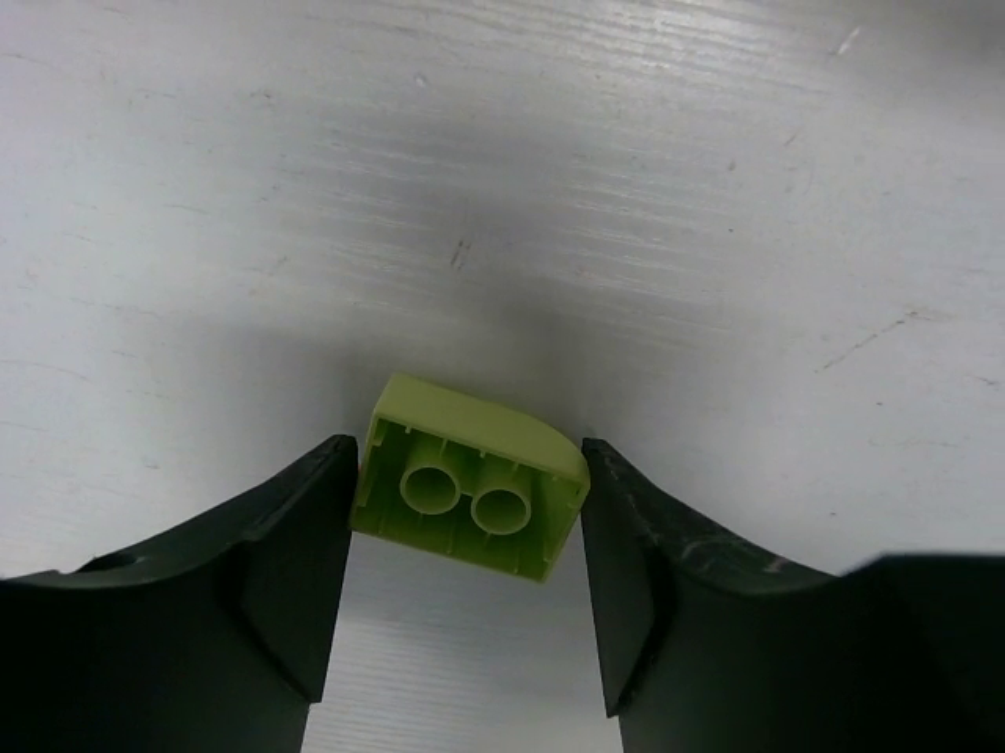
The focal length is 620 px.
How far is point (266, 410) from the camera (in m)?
0.151
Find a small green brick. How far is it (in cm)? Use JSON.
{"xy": [473, 482], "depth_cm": 13.3}
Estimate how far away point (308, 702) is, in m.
0.110
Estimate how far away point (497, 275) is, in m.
0.134
